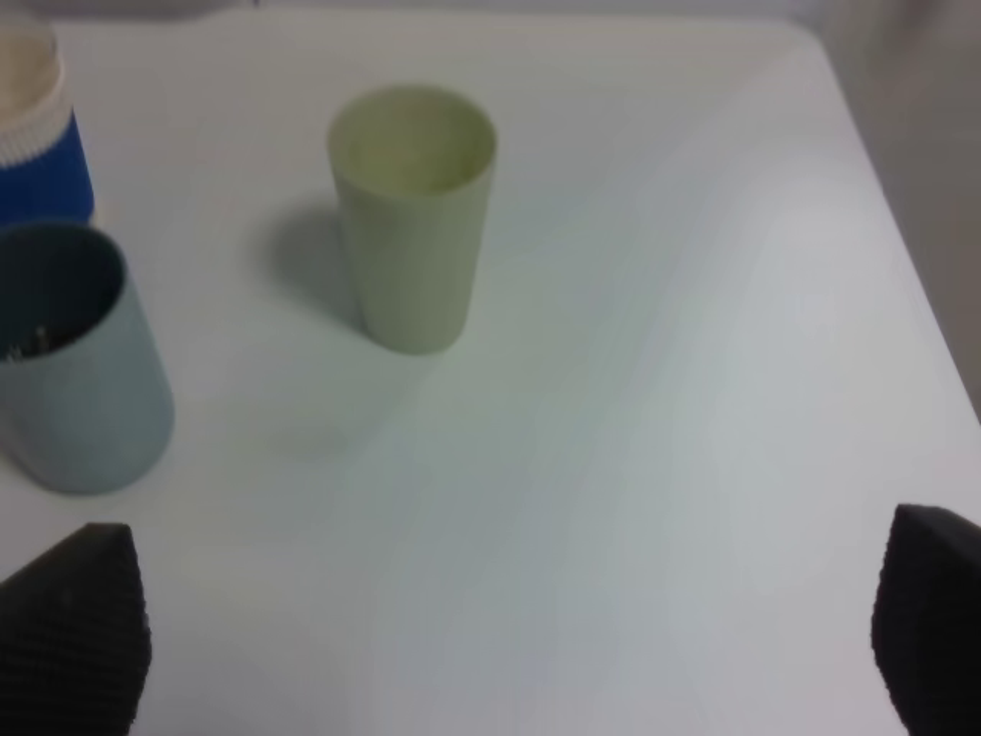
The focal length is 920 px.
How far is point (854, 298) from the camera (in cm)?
49.1
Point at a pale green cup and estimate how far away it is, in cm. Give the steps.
Pixel: (414, 149)
Edges: (412, 86), (412, 351)
Size in pixels = 351 - 86 = 265 px
Actual size ≈ 12.2 cm
Depth = focal length · actual size / size in pixels = 920 · 12.2 / 265 = 42.4 cm
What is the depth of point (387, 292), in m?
0.413
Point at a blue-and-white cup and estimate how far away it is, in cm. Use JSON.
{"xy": [46, 184], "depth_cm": 44.5}
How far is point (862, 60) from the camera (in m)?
0.687
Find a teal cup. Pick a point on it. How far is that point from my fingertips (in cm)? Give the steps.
Where the fingertips would meet: pixel (522, 610), depth ≈ 12.0 cm
Teal cup: pixel (86, 405), depth ≈ 34.9 cm
Ahead = object depth - fingertip depth = 34.9 - 12.0 = 22.9 cm
Right of the fingertips ≈ -15.4 cm
Down from the fingertips ≈ -1.9 cm
Straight-line distance = √(ahead² + right² + down²) = √(22.9² + (-15.4)² + (-1.9)²) = 27.7 cm
